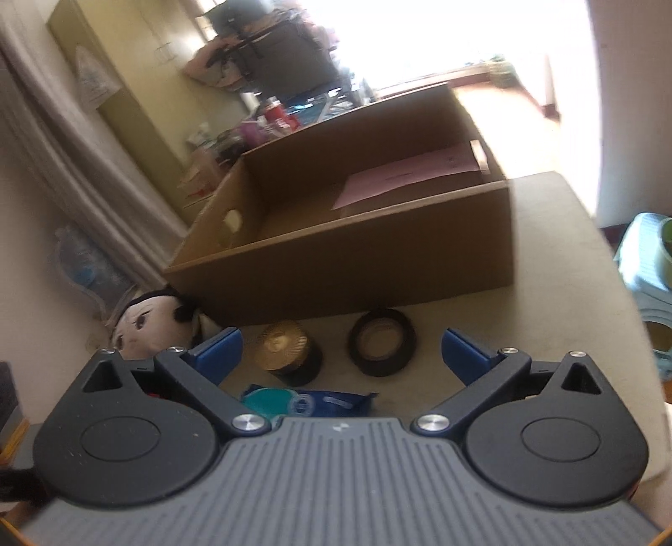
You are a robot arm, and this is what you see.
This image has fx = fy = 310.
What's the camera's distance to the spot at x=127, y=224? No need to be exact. About 1.09 m.
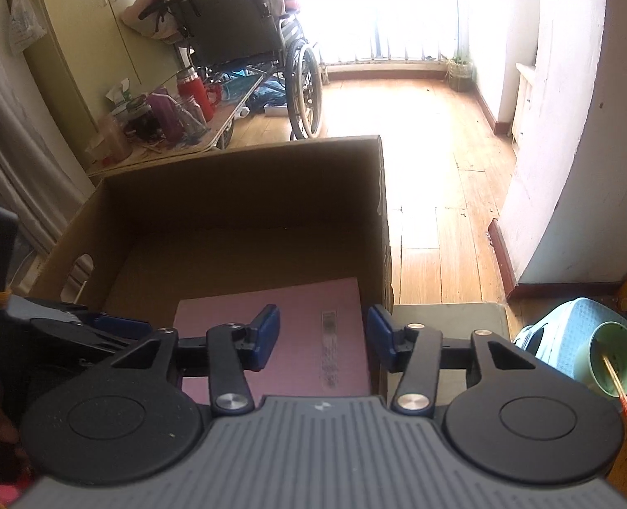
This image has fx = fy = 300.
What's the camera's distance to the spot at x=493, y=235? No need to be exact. About 0.97 m.
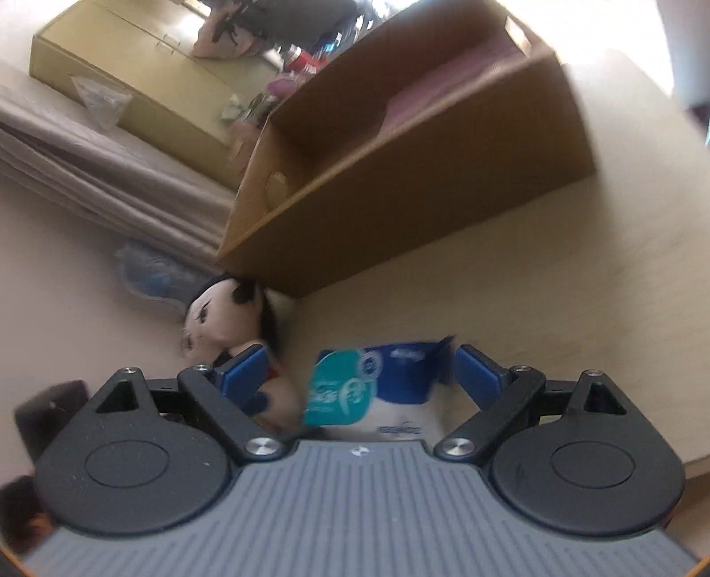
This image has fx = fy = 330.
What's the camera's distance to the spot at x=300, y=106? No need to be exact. About 0.47 m.
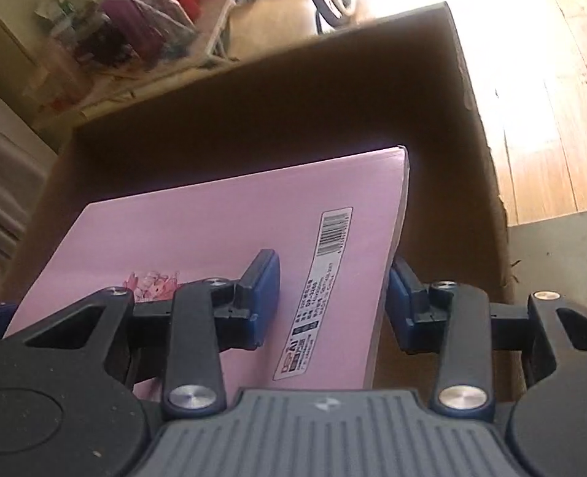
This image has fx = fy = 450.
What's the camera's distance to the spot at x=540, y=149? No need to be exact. About 0.96 m.
